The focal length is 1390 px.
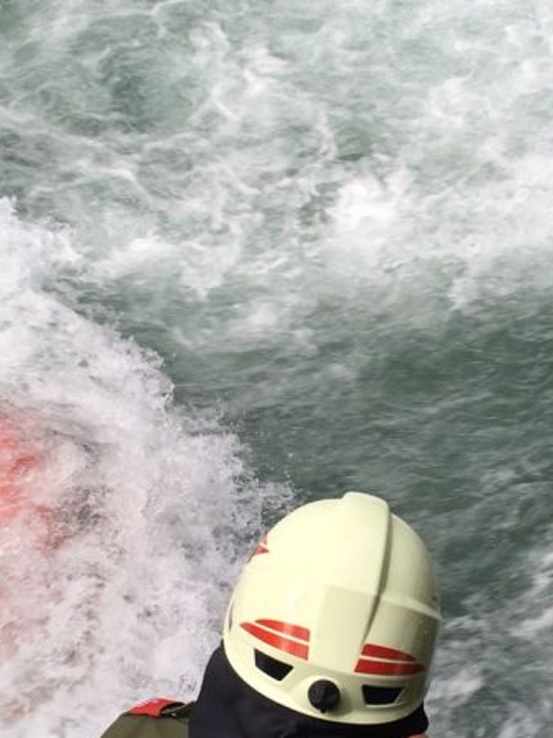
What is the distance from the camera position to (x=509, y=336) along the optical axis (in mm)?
5909

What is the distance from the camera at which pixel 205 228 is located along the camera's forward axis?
649cm

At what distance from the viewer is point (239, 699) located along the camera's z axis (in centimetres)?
223

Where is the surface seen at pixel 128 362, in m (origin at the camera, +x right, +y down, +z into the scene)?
(-0.62, -0.03, 5.80)

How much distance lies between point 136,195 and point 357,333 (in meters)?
1.43

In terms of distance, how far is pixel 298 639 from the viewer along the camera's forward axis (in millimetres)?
2275

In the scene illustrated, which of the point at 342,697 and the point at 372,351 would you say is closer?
the point at 342,697

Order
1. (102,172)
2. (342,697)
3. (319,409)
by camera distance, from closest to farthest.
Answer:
(342,697), (319,409), (102,172)

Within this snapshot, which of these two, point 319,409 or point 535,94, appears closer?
point 319,409

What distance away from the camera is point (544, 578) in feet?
16.1

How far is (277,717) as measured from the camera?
2.20m

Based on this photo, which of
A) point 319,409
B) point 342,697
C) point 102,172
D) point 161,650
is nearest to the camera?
point 342,697

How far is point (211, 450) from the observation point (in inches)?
213

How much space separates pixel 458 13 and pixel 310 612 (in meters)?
6.14

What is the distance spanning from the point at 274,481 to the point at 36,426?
3.05 feet

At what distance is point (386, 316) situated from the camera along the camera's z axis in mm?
6011

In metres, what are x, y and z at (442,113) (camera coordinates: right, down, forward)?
(0.85, -1.30, 7.07)

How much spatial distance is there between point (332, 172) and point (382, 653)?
15.3ft

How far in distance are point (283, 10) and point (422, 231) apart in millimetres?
2189

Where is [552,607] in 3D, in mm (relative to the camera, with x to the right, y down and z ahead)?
(948, 820, 4804)

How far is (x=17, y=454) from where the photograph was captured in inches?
203

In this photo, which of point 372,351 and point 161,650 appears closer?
point 161,650

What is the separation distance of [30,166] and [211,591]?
9.38 feet
